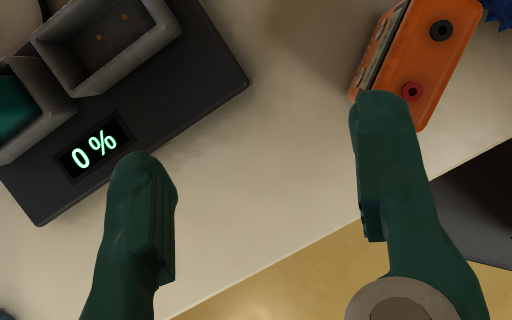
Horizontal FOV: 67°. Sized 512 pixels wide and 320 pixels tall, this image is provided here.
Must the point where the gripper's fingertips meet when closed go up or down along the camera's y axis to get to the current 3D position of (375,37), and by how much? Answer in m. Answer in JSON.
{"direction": "up", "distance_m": 0.073}

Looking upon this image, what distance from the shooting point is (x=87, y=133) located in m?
0.295

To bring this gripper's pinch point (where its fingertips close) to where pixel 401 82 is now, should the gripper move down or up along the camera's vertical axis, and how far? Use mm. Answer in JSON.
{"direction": "up", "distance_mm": 33}

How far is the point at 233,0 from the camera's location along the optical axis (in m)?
0.283

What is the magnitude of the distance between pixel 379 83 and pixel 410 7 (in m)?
0.036

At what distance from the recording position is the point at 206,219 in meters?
0.327

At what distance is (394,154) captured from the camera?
0.093 metres

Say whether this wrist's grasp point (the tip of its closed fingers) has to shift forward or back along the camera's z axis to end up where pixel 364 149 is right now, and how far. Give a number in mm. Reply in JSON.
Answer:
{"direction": "back", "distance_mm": 27}

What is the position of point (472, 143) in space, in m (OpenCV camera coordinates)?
(0.159, -0.012, 0.283)

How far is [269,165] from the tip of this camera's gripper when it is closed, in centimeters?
18.6

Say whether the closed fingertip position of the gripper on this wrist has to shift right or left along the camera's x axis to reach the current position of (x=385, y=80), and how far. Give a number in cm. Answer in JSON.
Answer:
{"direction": "right", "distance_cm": 6.0}

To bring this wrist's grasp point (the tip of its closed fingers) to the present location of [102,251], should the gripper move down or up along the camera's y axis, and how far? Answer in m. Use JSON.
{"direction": "down", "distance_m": 0.026}

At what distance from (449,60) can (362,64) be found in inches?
3.61

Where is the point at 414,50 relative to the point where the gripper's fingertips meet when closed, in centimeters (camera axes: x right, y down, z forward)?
(7.1, -4.6, 5.0)

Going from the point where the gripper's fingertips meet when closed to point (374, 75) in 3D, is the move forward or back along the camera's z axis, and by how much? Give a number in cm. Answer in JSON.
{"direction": "forward", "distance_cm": 6.7}

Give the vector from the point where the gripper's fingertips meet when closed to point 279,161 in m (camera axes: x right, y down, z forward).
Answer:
(0.018, 0.004, 0.183)

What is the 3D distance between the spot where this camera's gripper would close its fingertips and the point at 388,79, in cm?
8.9

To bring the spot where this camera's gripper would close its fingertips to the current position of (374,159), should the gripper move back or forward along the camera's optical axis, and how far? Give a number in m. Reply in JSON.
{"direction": "back", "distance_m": 0.031}

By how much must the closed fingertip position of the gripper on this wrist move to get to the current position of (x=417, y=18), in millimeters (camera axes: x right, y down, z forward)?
(71, -60, 47)

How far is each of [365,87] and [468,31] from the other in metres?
0.051
